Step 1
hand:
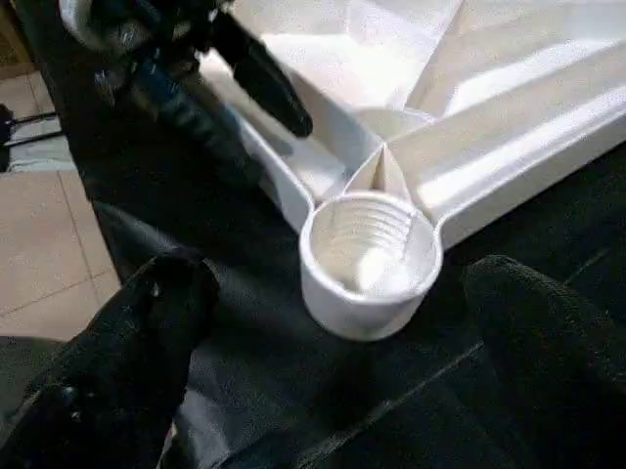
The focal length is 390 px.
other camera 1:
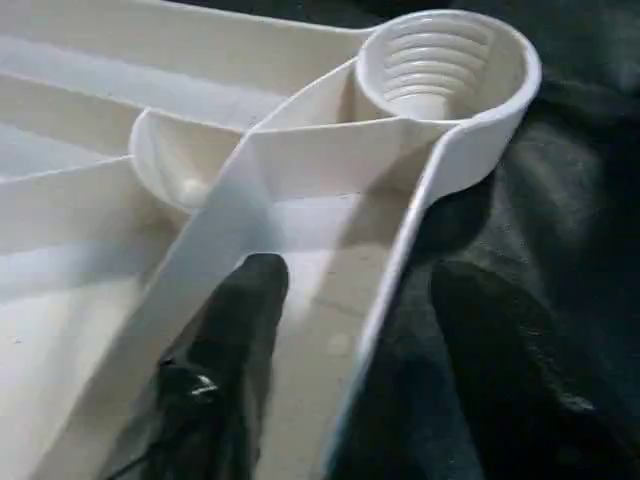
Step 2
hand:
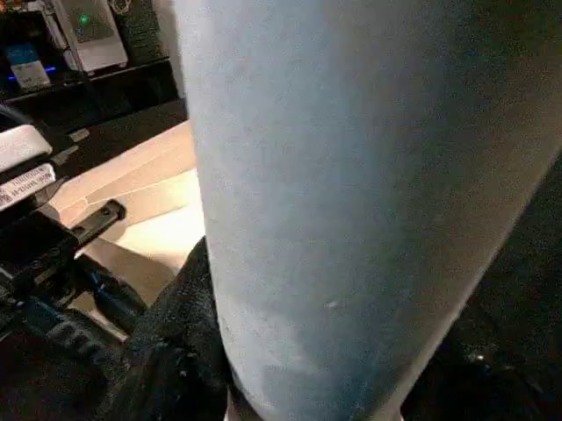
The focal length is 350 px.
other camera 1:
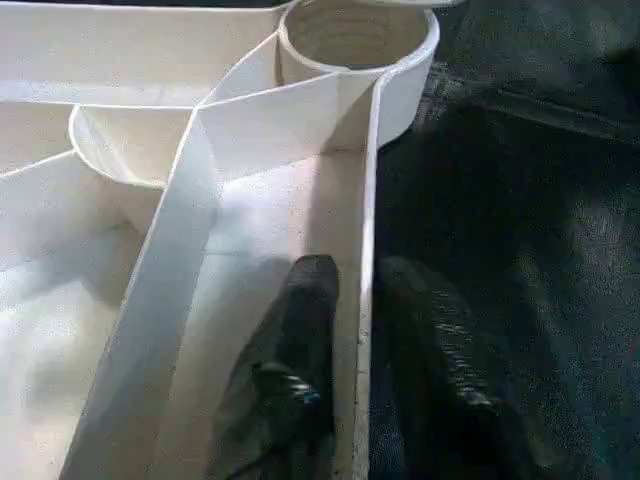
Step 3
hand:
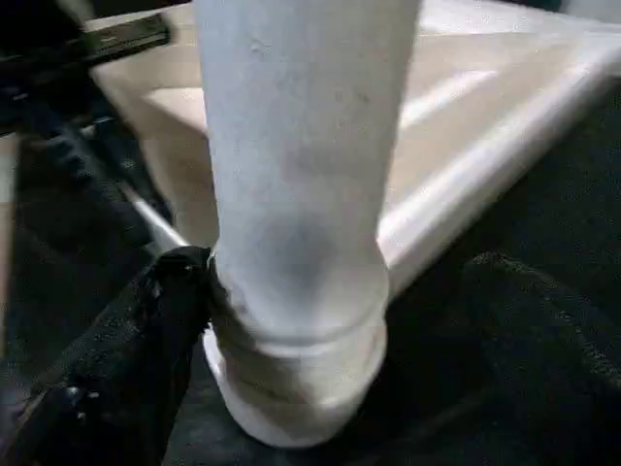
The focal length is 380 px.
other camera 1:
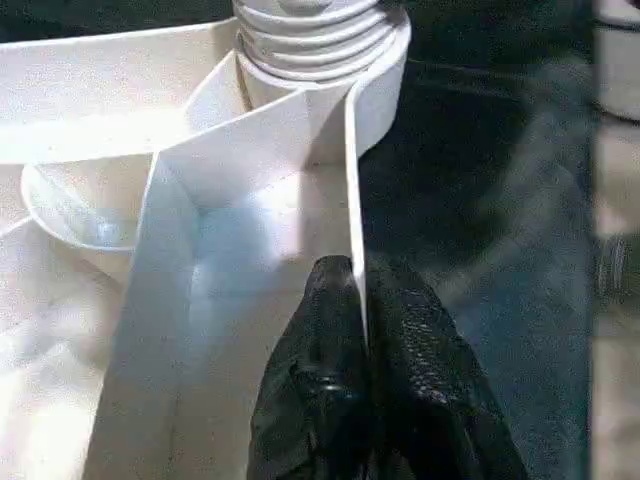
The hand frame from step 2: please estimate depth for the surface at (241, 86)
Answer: 4.2 centimeters
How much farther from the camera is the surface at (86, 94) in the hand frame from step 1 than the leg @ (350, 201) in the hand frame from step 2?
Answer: 24.9 centimeters
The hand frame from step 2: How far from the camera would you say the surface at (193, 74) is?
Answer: 4.6 centimeters
